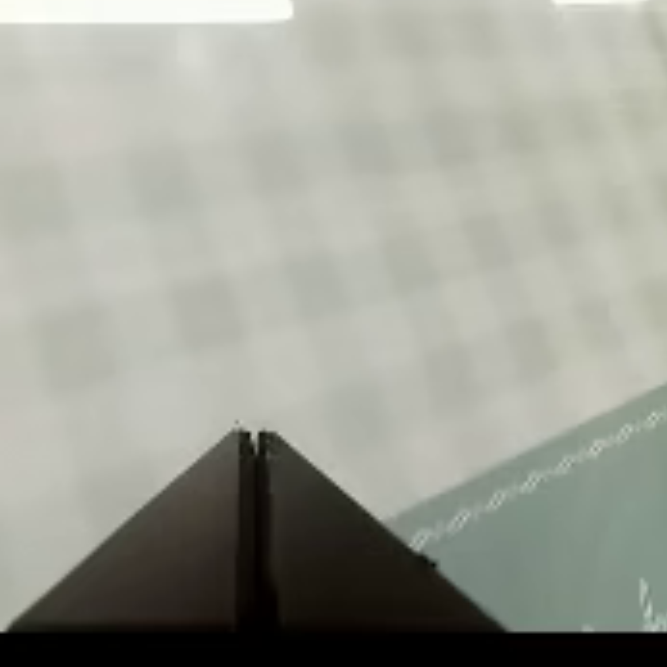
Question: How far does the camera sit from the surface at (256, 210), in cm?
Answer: 52.9 cm

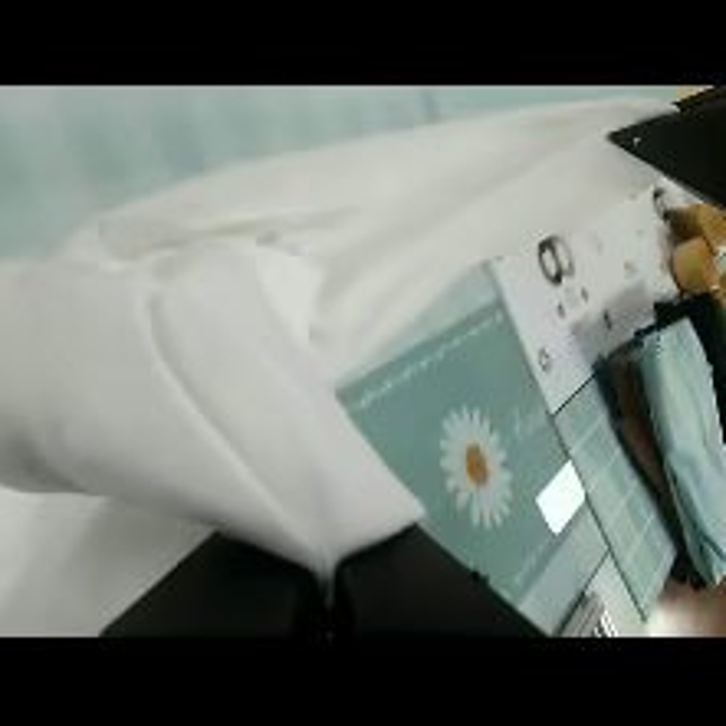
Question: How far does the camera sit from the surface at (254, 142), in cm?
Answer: 62.3 cm

